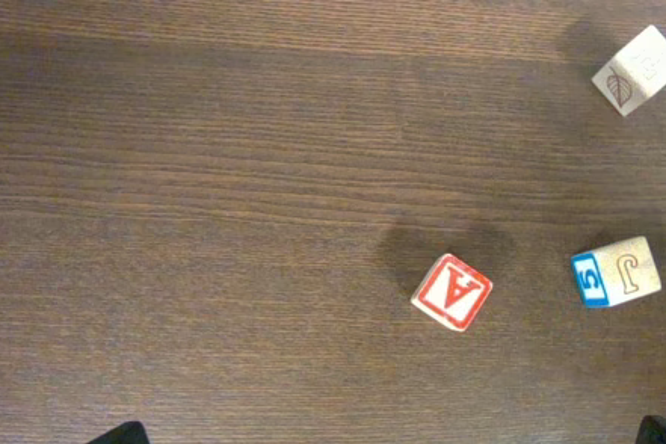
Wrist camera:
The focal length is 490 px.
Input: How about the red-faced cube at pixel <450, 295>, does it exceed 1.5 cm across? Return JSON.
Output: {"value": true}
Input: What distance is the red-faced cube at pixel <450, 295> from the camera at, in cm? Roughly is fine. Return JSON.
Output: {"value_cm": 25}
